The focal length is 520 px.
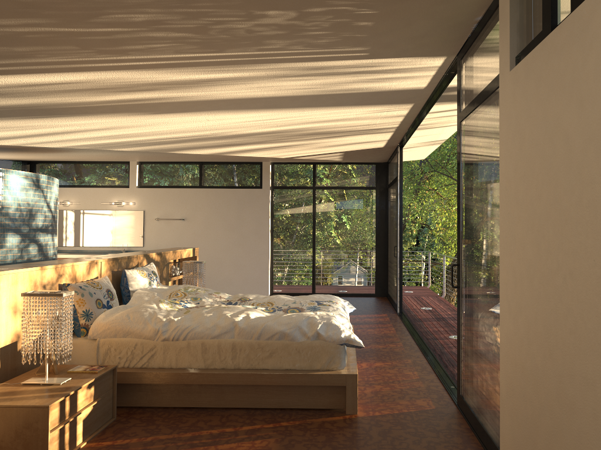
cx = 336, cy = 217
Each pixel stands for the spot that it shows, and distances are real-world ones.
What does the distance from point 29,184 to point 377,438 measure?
12.3 feet

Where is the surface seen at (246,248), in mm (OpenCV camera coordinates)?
(-1648, 577, 9497)

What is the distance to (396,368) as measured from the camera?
4602 mm

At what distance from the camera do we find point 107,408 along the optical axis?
3266mm

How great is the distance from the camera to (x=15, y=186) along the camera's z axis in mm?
4484

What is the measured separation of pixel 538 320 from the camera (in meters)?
2.06

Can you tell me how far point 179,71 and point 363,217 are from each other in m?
6.65

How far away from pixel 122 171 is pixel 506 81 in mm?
8629

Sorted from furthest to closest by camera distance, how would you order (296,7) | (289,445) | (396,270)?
(396,270), (289,445), (296,7)

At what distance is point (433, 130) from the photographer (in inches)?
271

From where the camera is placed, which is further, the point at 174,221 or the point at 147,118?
the point at 174,221

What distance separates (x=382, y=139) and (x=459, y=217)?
354cm

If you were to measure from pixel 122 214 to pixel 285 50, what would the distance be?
7.45 metres

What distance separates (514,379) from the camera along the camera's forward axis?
234 centimetres

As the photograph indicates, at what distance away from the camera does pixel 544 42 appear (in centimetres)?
200

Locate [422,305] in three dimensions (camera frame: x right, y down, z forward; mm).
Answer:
(1388, 1438, 8430)

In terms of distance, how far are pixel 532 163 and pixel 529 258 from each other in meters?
0.39

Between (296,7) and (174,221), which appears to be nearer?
(296,7)

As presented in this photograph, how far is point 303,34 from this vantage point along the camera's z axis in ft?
9.45

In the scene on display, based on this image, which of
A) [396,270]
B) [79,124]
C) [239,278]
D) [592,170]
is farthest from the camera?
[239,278]

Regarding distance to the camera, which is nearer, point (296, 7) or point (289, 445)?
point (296, 7)

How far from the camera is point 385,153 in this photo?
8431 mm

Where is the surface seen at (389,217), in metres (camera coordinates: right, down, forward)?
(0.93, 0.01, 9.13)
